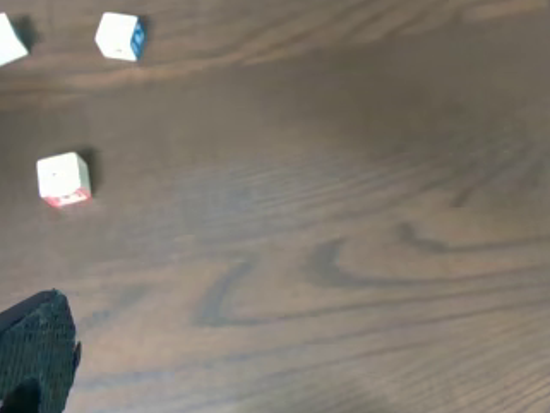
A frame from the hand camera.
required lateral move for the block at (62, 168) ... left
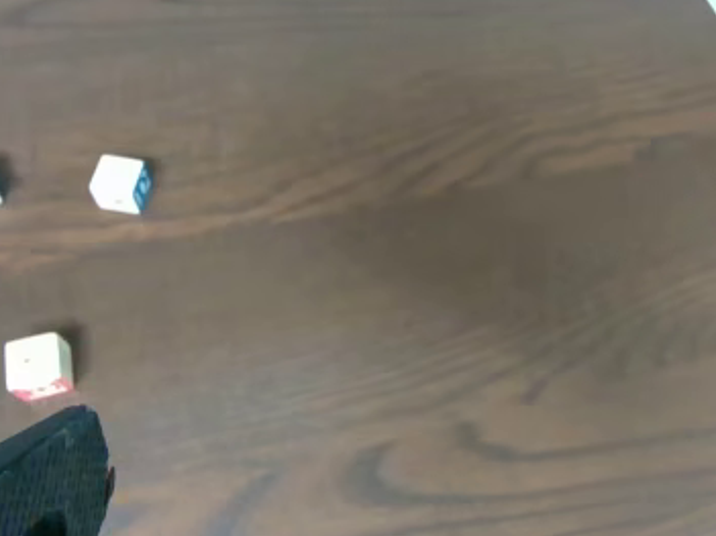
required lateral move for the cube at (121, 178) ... left
